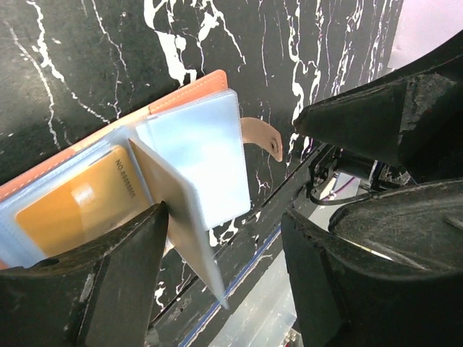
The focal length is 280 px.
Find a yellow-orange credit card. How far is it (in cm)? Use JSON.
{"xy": [103, 196], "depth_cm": 13.7}
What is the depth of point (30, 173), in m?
0.115
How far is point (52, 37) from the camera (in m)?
0.108
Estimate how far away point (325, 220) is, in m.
0.563
